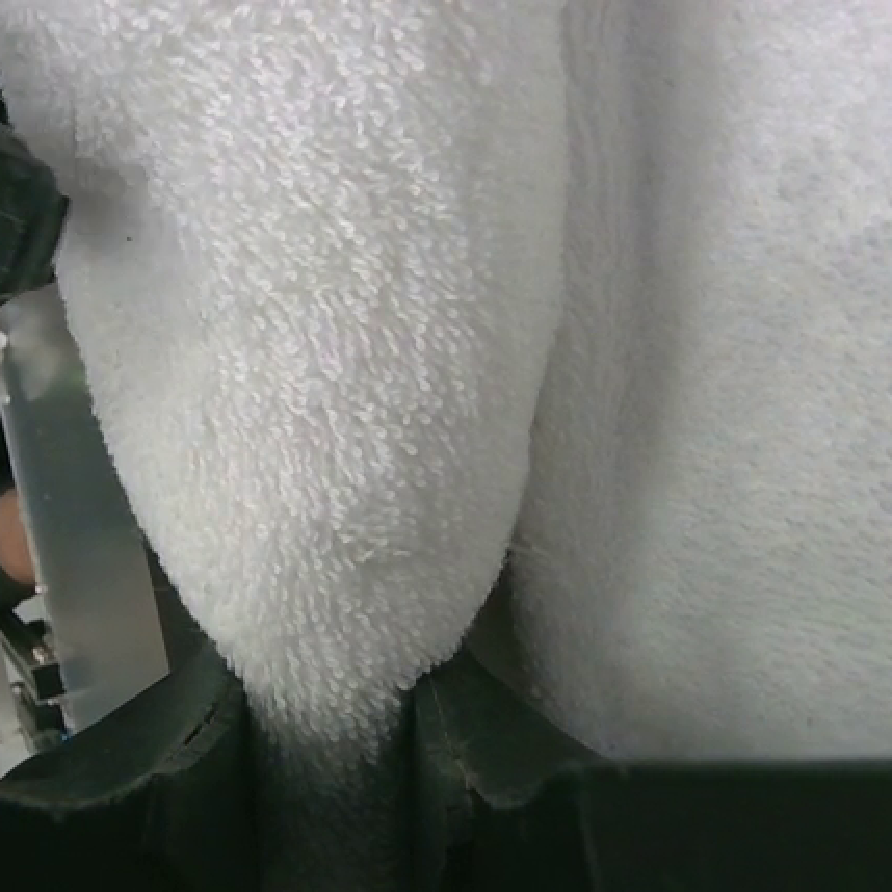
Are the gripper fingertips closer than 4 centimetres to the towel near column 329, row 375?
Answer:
nope
